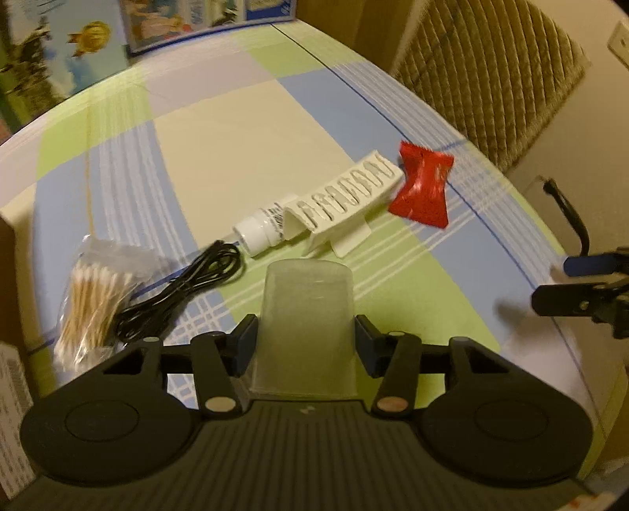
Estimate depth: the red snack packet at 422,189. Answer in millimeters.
215 mm

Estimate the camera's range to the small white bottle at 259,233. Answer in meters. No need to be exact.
0.18 m

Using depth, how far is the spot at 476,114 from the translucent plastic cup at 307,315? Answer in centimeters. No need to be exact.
73 cm

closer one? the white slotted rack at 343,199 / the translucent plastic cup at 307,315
the translucent plastic cup

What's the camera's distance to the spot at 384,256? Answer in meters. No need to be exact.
0.21 m

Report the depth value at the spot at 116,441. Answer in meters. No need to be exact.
0.04 m

